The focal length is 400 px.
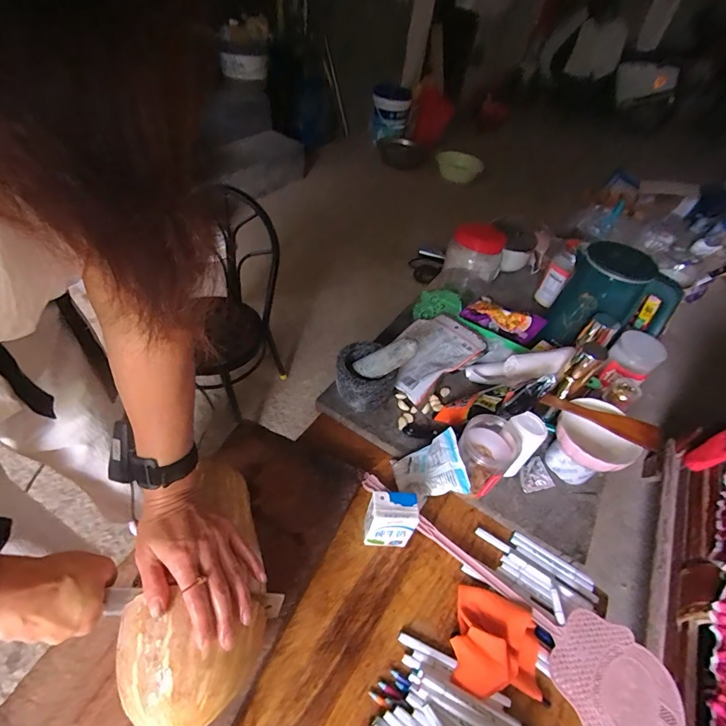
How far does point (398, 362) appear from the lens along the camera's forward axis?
65.2 centimetres

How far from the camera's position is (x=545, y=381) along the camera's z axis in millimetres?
682

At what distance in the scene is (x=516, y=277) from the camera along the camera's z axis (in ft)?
3.67

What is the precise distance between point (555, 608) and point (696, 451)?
91.0cm

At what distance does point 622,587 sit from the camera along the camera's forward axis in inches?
45.09

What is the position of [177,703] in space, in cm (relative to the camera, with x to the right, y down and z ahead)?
(-16.6, 30.4, 34.6)

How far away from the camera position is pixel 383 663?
0.51 m

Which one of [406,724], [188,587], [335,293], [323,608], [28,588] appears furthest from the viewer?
[335,293]

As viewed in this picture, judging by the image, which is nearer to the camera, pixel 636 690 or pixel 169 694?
pixel 169 694

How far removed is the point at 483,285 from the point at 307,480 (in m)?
0.69

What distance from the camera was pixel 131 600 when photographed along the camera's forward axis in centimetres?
40.0

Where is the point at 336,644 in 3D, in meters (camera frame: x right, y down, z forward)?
(-0.035, 0.376, 0.518)

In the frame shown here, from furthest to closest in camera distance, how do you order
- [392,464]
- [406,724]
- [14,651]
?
[14,651] > [392,464] > [406,724]

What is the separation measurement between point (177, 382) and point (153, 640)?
0.24 meters

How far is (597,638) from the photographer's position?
535 millimetres

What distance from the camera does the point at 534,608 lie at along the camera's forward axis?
0.55 m

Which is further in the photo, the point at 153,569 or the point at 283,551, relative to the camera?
the point at 283,551

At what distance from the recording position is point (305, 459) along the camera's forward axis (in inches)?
26.66

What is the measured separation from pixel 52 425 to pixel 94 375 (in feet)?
0.29

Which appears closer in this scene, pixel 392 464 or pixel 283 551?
pixel 283 551

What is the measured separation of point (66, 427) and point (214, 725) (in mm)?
426

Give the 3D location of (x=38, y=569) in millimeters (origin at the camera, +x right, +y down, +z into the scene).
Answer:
(-275, 176, 332)

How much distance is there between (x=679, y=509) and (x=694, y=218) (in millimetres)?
1676
